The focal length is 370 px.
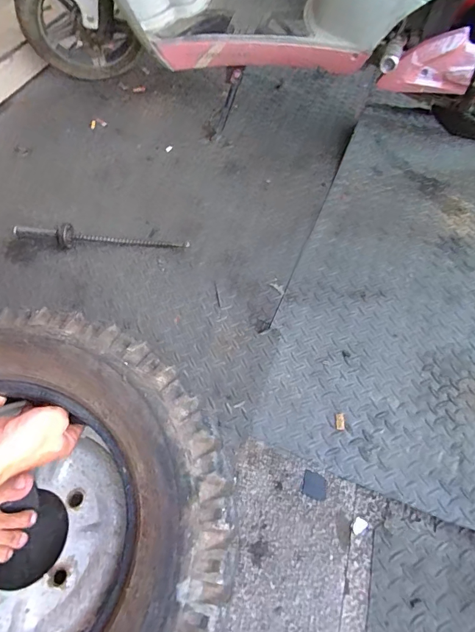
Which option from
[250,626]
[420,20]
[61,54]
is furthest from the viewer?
[61,54]

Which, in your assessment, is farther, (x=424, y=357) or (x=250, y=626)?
(x=424, y=357)

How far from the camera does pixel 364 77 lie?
1038 mm

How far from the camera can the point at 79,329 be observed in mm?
480

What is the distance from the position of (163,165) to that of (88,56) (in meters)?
0.446

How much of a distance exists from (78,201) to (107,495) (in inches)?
27.23

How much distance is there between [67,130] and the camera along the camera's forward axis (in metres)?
1.024

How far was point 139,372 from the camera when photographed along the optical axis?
45.4cm

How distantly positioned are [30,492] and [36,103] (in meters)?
1.057

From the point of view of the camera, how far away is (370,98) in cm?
104.6

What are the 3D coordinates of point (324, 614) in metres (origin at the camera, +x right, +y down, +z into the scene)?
(0.111, 0.380, 0.469)

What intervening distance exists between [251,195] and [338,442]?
62.4 cm

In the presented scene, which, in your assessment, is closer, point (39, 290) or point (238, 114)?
point (39, 290)

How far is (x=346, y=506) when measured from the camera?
0.537 m

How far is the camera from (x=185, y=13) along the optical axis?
88.0cm

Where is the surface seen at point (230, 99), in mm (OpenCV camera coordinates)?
(-17, -562, 953)

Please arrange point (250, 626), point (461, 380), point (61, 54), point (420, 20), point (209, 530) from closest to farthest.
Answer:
point (209, 530), point (250, 626), point (461, 380), point (420, 20), point (61, 54)

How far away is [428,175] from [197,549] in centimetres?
92.0

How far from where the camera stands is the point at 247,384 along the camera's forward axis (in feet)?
2.147

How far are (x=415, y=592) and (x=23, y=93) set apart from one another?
56.29 inches

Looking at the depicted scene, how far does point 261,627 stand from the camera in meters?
0.465

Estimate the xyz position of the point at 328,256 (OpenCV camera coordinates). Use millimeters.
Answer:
(198, -131, 803)

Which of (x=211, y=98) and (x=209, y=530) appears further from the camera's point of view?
(x=211, y=98)
